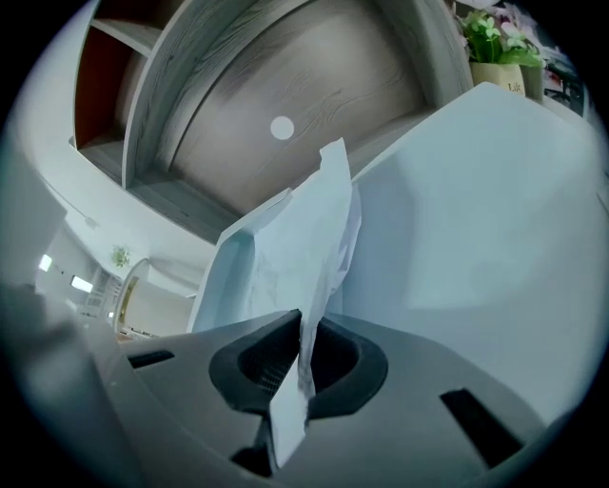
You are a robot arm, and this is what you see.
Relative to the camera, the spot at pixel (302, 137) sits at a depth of 11 inches.
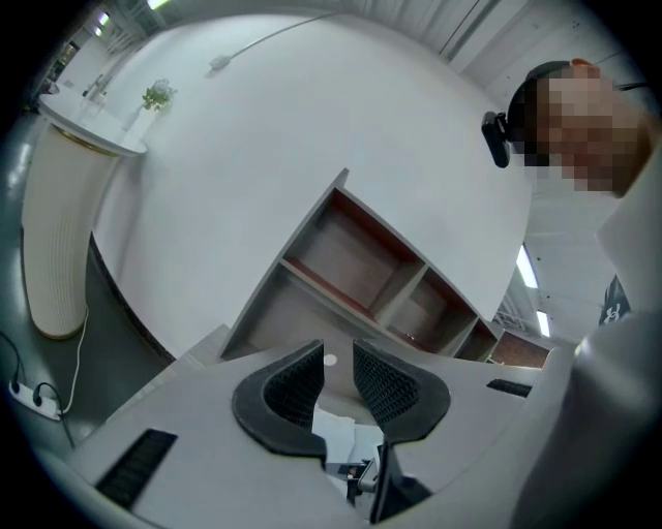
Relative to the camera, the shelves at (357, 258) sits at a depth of 19 inches.
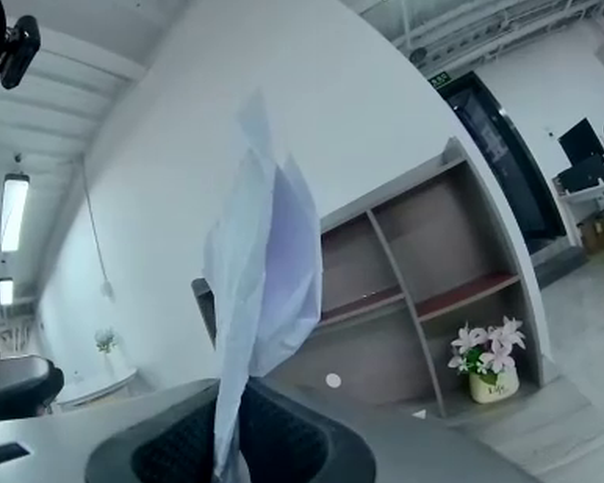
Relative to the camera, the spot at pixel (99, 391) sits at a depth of 26 inches.
